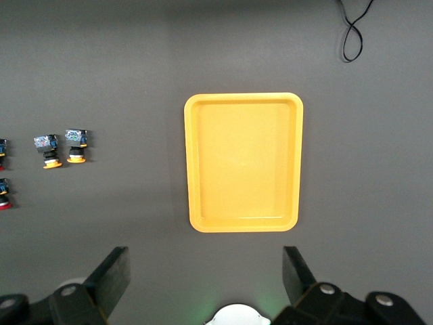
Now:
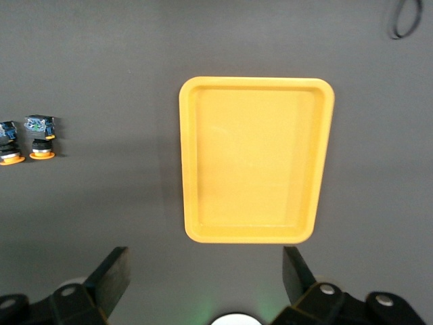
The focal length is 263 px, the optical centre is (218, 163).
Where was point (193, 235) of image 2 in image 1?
[197, 226]
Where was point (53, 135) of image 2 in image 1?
[86, 144]
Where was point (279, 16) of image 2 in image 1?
[257, 49]
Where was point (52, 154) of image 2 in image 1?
[83, 159]
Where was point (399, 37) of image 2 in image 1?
[349, 61]
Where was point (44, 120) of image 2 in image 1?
[80, 132]
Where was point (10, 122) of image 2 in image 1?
[53, 135]
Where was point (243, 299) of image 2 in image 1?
[243, 289]
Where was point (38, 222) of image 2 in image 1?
[68, 218]
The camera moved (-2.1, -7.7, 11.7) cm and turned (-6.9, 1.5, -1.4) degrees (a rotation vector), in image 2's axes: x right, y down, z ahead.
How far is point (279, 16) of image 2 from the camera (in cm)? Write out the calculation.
Match in image 1: (257, 49)
Lens distortion: small
Without the rotation = (257, 49) rotated by (6.9, -1.5, 1.4) degrees = (256, 11)
Shift in x = 256 - 279 = -23 px
Pixels from centre = 256 - 218 = 38 px
Depth = (focal length * move right - pixels from centre * move ahead) / shift = (263 * (-2.1) - 38 * 11.7) / (-23) = (-552.3 - 444.6) / (-23) = -996.9 / (-23) = 43.3 cm
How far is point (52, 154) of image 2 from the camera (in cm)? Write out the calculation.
Match in image 1: (83, 159)
Lens distortion: small
Without the rotation = (83, 159) rotated by (6.9, -1.5, 1.4) degrees = (73, 123)
Shift in y = 123 - 154 = -31 px
Pixels from centre = 123 - 163 = -40 px
Depth = (focal length * move down - pixels from centre * move ahead) / shift = (263 * (-7.7) - (-40) * 11.7) / (-31) = (-2025.1 - (-468)) / (-31) = -1557.1 / (-31) = 50.2 cm
